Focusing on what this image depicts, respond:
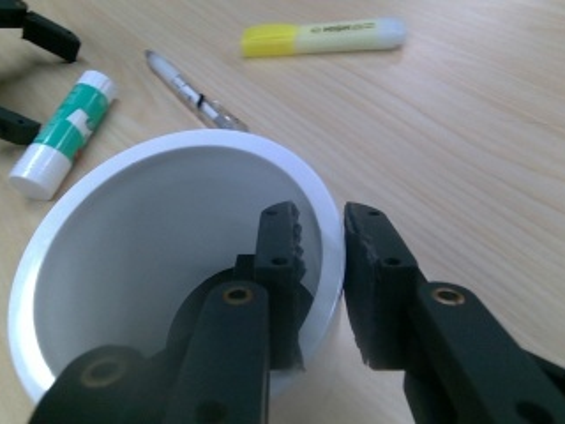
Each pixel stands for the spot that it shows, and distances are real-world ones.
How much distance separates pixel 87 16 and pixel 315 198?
37.8 cm

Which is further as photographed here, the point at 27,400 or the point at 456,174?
the point at 456,174

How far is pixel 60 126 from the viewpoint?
9.53 inches

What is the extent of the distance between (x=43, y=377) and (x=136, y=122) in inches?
8.71

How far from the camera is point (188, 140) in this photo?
0.116 metres

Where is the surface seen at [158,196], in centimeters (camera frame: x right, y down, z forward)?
(-4.2, -0.5, 12.9)

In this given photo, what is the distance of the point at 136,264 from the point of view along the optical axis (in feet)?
0.448

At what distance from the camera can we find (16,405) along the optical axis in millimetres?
173

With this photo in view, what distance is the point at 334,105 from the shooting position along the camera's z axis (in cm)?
25.5

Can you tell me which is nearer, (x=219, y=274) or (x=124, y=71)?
(x=219, y=274)

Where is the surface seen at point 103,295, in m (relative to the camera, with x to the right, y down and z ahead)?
(-0.055, 0.026, 0.118)

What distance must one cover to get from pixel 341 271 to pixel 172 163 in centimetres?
6.5

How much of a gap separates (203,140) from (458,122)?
179 millimetres

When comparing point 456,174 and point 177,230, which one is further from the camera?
point 456,174

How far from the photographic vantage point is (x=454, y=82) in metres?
0.252

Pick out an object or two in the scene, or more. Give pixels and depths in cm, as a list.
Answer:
- cup [177,147]: 11.5 cm

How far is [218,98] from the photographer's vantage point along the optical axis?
27.4 cm

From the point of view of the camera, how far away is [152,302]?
0.495ft
